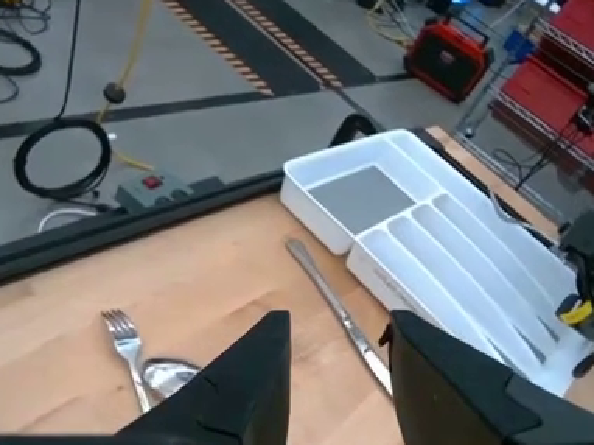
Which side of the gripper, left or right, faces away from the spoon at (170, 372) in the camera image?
right

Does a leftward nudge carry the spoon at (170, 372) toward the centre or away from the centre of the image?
away from the centre

